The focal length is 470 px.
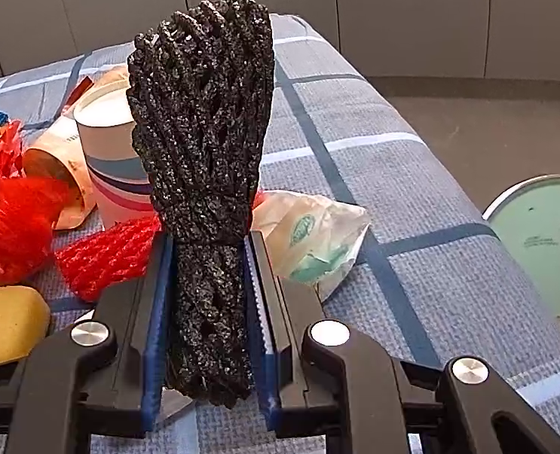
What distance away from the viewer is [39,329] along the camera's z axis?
0.20 metres

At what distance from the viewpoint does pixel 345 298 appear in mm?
227

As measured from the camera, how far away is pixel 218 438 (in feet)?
0.58

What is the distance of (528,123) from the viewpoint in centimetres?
113.7

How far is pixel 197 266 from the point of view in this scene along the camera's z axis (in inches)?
4.51

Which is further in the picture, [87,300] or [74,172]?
[74,172]

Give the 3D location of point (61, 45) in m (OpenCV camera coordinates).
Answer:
(-0.717, -0.586, 1.327)

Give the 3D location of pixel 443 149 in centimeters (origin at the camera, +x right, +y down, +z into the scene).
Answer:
(41.3, -17.7, 110.7)

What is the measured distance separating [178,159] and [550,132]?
4.158 feet

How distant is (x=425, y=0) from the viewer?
3.502ft

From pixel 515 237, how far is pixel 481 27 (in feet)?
2.92

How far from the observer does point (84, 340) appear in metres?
0.07

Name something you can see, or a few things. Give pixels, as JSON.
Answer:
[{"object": "black foam net", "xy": [201, 150]}]

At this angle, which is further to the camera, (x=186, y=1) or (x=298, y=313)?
(x=186, y=1)

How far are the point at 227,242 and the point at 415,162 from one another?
21.7 cm

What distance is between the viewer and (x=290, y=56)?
17.15 inches

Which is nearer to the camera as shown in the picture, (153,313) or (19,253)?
(153,313)

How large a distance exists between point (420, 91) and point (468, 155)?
285 mm
